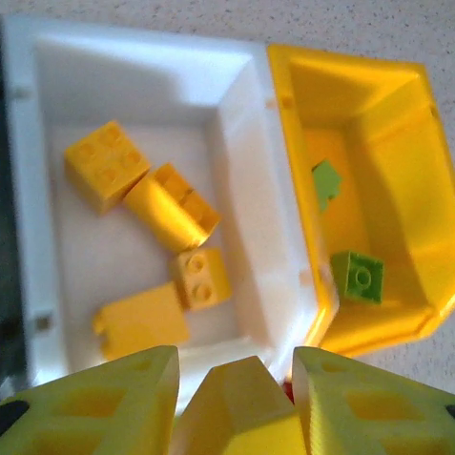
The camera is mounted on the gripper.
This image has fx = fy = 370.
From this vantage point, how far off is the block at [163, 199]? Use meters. 0.199 meters
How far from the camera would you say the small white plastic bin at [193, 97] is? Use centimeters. 21.6 centimeters
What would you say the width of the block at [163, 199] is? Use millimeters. 47 millimeters
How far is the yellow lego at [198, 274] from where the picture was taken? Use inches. 8.0 inches
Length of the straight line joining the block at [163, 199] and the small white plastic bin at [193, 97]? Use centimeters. 6.5 centimeters
